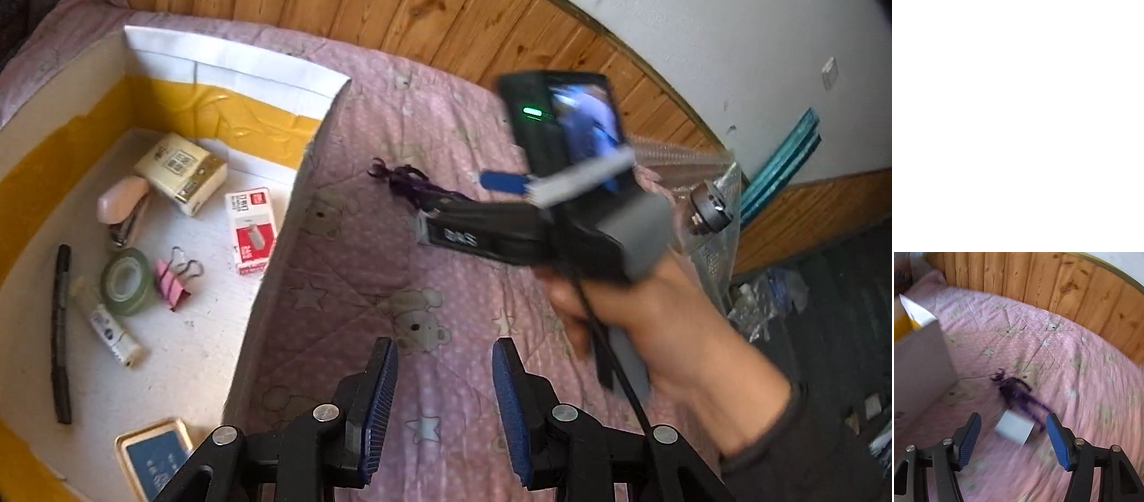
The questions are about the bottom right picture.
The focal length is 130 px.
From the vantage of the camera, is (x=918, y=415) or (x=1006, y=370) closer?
(x=918, y=415)

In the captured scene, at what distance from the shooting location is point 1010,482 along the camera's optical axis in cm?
14.2

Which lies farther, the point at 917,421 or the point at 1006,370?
the point at 1006,370

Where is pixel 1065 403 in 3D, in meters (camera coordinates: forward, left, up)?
(0.227, -0.083, -0.047)

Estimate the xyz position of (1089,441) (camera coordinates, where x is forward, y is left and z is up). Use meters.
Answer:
(0.190, -0.125, -0.111)

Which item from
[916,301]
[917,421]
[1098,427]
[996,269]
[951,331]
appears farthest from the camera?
[916,301]

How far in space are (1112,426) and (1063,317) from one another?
337mm

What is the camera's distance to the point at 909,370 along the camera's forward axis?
0.367ft

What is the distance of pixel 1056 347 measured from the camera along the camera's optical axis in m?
0.309

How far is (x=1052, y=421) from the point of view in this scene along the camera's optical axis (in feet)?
0.318

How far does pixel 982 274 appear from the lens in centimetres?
37.6

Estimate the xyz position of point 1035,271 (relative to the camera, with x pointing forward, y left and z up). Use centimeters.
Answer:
(30.0, -5.3, 31.3)

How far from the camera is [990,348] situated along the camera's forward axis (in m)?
0.278

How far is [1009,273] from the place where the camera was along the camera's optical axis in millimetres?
338

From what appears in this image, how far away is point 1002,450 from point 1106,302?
1.373 ft

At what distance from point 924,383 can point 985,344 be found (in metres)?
0.168

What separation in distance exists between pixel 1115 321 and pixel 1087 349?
0.431ft

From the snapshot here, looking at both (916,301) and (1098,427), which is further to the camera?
(916,301)

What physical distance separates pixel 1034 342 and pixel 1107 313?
9.39 inches

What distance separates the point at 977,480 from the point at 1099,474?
0.200 m

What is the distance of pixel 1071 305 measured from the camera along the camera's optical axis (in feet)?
1.085

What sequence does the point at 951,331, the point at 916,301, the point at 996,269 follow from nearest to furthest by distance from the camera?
the point at 951,331
the point at 996,269
the point at 916,301

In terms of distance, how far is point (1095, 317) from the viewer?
316 mm
